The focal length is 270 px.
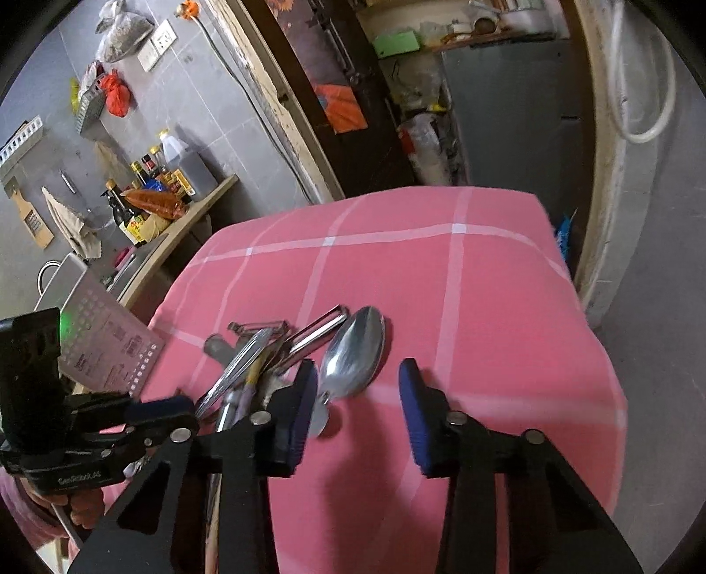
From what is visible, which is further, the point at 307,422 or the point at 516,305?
the point at 516,305

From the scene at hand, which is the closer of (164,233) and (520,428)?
(520,428)

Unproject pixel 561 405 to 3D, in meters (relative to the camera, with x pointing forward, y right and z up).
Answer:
(0.086, 0.090, -0.047)

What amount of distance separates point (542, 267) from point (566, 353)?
5.3cm

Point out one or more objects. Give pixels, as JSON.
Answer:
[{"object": "white perforated holder", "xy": [105, 340]}]

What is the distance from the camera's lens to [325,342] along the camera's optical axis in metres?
0.170

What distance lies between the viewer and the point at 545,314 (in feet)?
0.370

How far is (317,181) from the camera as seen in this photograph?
2.134ft

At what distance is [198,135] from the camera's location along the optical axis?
57.4 centimetres

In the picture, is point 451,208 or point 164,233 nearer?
point 451,208

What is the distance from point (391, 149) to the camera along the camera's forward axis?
49.09 inches

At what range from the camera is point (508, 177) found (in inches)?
30.98

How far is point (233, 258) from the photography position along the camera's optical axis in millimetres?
278

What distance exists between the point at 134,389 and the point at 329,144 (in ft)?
2.257

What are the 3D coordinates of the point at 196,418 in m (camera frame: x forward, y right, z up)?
(0.142, -0.102, -0.078)

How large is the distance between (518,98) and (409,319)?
0.879 m

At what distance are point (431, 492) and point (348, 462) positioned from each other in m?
0.045

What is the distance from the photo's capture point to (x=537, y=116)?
1.862ft
